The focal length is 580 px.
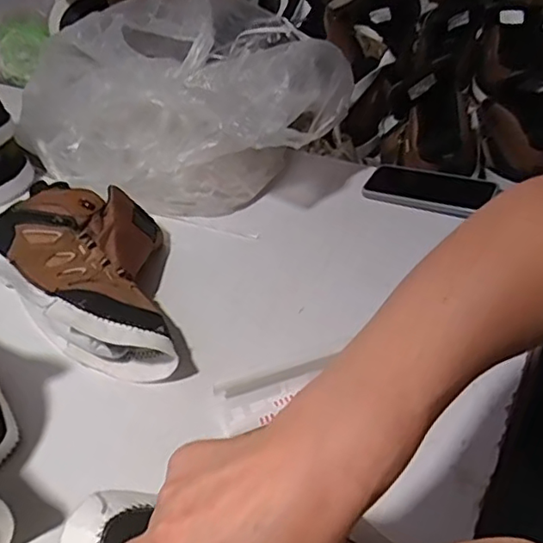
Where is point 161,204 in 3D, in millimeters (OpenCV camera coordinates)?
(-141, -85, 737)

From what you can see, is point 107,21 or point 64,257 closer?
point 64,257

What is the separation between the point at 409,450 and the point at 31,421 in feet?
1.248

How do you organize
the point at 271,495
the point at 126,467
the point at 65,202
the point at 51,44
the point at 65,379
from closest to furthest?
the point at 271,495
the point at 126,467
the point at 65,379
the point at 65,202
the point at 51,44

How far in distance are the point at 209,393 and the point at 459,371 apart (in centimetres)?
30.3

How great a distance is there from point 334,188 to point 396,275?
18.5 cm

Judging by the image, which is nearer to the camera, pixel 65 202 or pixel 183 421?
pixel 183 421

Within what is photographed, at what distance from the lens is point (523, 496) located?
51.42 inches

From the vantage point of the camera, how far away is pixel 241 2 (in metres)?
0.795

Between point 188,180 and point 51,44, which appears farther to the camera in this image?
point 51,44

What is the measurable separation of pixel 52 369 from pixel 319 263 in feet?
1.035

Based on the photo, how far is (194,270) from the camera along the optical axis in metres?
0.666

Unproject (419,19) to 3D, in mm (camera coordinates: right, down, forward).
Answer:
(373, -638, 1508)

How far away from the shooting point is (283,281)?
0.646m

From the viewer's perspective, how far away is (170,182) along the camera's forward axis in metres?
0.707

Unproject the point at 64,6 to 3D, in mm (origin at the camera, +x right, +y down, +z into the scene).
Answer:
(-418, -534, 1164)

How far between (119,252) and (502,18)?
0.863 metres

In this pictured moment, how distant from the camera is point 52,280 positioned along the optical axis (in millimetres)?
558

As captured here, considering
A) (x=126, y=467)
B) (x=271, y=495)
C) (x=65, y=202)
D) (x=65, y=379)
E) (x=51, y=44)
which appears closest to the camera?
(x=271, y=495)

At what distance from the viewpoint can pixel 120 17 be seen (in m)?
0.748

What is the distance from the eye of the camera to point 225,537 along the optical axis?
9.01 inches

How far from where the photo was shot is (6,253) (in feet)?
1.934

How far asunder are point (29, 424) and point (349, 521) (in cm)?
36.5
